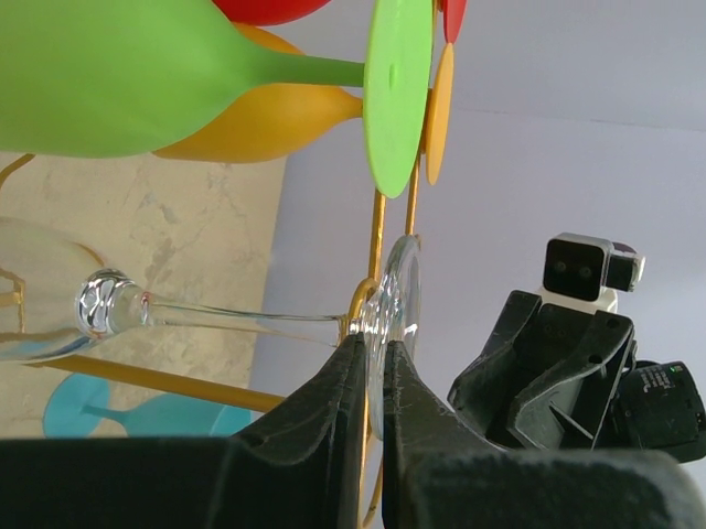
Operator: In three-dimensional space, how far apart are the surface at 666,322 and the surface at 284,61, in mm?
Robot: 801mm
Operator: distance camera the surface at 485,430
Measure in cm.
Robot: 26.3cm
